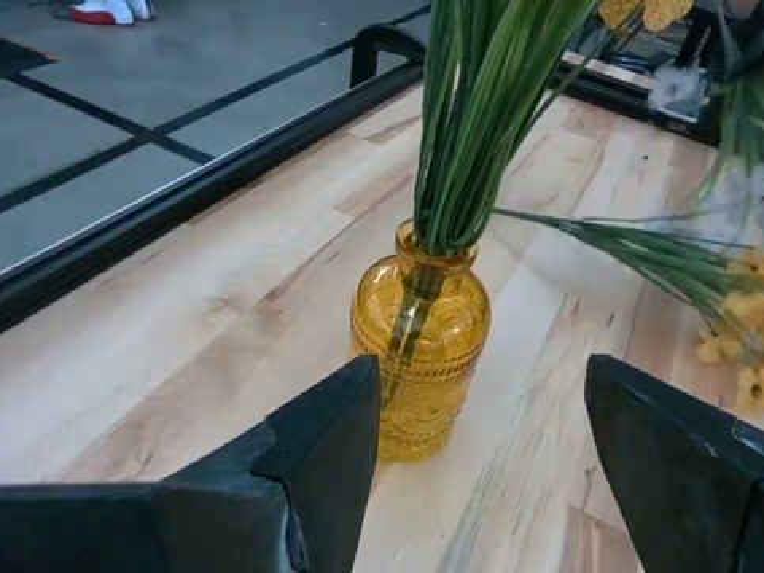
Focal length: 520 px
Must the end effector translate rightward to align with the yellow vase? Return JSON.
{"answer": false}
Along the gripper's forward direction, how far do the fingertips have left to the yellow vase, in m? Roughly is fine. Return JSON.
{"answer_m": 0.10}
